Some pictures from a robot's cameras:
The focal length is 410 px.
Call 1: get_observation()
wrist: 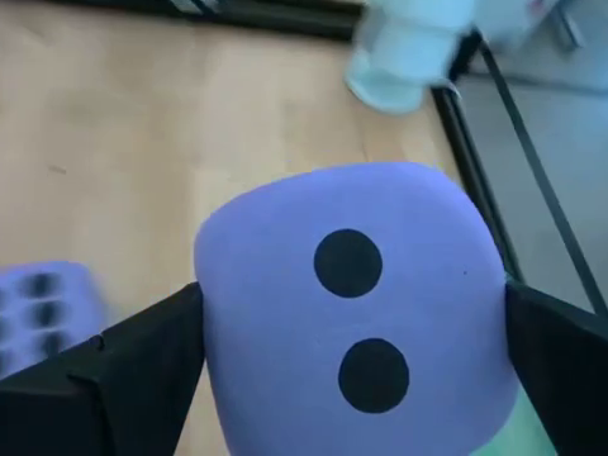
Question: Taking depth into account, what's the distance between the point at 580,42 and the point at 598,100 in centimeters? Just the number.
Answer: 41.1

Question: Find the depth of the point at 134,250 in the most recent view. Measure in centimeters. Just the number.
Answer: 34.3

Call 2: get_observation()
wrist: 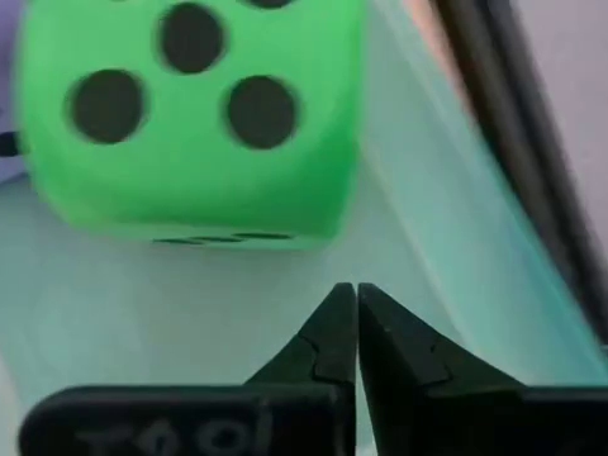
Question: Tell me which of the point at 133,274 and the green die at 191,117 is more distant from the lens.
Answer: point at 133,274

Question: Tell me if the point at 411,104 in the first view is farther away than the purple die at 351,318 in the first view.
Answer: yes

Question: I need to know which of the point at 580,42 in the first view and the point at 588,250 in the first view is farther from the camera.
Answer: point at 580,42 in the first view

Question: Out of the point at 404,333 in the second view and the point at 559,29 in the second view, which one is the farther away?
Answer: point at 559,29 in the second view

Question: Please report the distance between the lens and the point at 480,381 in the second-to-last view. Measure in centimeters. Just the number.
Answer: 9.5

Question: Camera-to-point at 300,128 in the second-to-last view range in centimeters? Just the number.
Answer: 44.6

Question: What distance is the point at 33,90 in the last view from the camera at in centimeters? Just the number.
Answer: 8.5

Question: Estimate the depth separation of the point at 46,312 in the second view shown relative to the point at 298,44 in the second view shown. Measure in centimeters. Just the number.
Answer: 7.5

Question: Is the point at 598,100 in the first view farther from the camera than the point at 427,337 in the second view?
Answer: yes

